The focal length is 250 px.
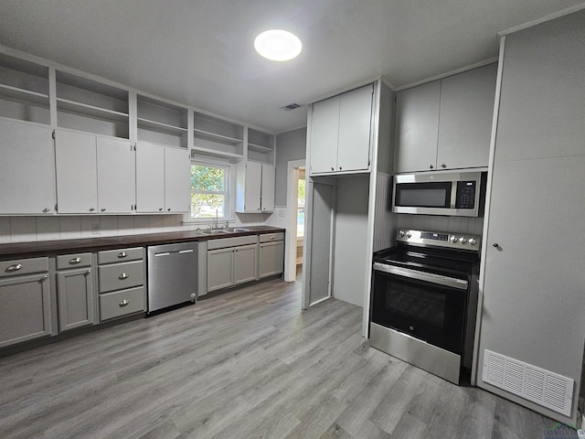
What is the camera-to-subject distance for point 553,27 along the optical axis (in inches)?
64.7

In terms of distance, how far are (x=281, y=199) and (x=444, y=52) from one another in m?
3.06

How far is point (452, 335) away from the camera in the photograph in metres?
1.96

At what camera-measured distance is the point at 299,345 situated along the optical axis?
2.45 metres

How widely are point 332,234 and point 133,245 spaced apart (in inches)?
97.7

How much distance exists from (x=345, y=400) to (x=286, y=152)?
3690 millimetres

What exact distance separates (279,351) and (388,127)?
2.52 meters

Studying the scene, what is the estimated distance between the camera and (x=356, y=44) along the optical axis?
200 centimetres

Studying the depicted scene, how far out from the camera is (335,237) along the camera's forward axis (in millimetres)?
3602

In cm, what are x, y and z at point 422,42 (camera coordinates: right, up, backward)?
(103, 140, -196)

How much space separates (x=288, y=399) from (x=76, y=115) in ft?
12.0

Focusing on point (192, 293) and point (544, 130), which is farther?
point (192, 293)

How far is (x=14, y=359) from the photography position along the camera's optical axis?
2109 millimetres

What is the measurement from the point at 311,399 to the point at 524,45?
9.64 ft

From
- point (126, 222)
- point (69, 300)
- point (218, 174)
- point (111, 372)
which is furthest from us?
point (218, 174)

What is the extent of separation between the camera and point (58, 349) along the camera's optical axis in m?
2.28

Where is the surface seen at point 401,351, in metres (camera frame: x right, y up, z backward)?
(1.00, -1.21, -2.26)

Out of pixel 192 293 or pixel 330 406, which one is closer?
pixel 330 406

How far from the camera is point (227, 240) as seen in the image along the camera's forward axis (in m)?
3.63

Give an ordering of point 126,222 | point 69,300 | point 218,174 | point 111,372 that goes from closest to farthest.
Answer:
point 111,372 < point 69,300 < point 126,222 < point 218,174

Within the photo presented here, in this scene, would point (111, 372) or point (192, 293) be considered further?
point (192, 293)

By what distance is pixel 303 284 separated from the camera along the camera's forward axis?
10.6 ft

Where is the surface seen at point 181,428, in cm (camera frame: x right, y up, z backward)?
(-69, -129, -153)
